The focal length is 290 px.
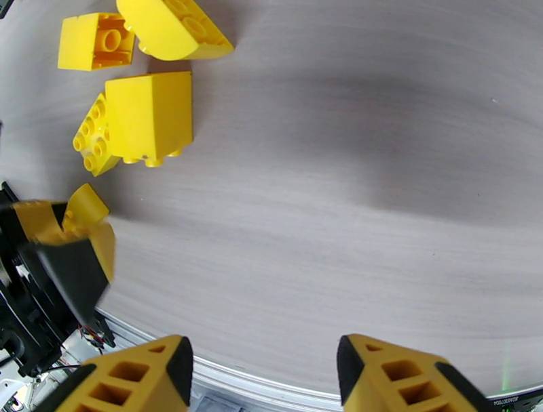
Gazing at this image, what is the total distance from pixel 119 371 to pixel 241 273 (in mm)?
114

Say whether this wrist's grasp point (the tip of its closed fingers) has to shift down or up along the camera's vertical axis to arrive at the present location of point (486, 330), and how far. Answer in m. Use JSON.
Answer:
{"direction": "down", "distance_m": 0.034}

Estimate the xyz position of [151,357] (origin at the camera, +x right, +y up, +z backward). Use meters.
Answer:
(-0.035, -0.044, -0.070)

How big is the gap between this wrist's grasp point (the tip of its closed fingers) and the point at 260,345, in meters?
0.129

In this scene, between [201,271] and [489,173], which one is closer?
[489,173]

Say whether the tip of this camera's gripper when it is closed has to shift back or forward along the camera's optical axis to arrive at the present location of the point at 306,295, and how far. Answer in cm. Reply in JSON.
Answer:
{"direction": "forward", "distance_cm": 7.6}

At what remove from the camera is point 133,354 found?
0.231ft

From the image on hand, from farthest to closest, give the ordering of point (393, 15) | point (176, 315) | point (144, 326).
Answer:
point (144, 326) → point (176, 315) → point (393, 15)

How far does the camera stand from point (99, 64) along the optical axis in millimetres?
110

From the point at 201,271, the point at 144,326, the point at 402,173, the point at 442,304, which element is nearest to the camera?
the point at 402,173

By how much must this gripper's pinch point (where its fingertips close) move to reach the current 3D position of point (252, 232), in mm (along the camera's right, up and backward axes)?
(-11, 37, -67)

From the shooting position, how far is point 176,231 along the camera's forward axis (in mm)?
177

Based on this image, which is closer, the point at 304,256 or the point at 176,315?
the point at 304,256

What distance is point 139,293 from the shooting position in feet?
0.760

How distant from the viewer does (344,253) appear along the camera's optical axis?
14.4 centimetres

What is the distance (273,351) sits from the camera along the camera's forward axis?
0.204m

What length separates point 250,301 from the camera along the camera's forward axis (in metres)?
0.185

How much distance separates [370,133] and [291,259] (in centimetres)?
8.0

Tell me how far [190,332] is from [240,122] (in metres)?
0.190

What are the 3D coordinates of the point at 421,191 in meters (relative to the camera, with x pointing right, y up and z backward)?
(0.069, 0.008, -0.116)

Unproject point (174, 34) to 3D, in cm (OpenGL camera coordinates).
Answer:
(-3.6, 6.6, -8.8)

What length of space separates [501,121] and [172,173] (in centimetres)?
17.5

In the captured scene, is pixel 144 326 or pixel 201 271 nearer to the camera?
pixel 201 271

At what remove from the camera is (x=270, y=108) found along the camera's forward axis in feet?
0.404

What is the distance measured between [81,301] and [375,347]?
6.26 inches

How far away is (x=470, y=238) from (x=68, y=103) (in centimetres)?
27.6

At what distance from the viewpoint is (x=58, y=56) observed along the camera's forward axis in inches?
5.78
